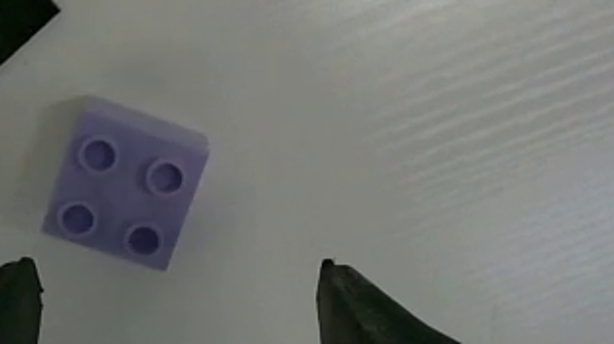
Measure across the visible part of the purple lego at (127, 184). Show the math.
Real size ≈ 3.0 cm
Opposite edges: (64, 162), (189, 206)
Size in pixels = √((189 − 64)² + (206 − 162)²) = 133 px
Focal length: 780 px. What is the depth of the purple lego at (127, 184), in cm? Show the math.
Distance = focal length × real size ÷ size in pixels = 780 × 3.0 ÷ 133 = 17.6 cm
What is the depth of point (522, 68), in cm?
19.4
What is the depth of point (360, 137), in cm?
19.7
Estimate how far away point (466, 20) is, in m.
0.190
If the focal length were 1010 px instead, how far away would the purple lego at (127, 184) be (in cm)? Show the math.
Distance = focal length × real size ÷ size in pixels = 1010 × 3.0 ÷ 133 = 22.8 cm
